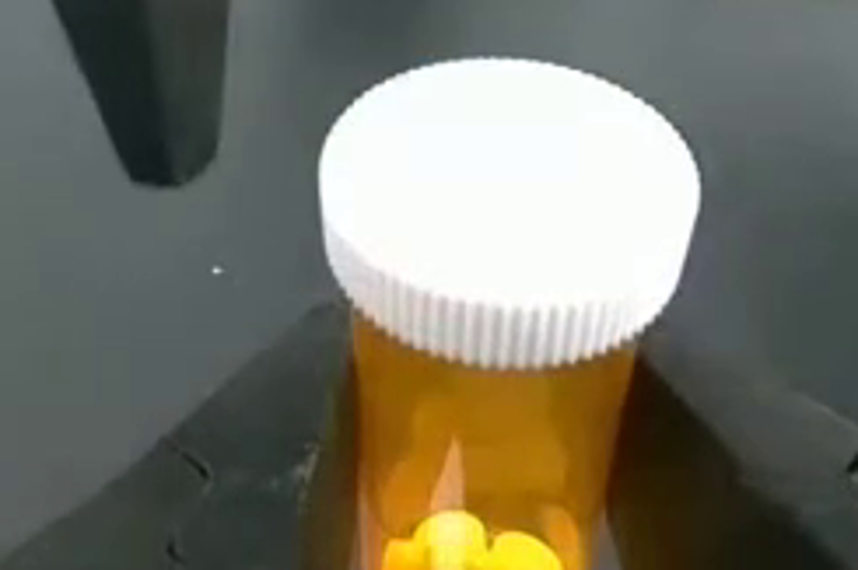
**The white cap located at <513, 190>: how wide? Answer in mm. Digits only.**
26

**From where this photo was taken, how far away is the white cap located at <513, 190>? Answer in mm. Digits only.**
81

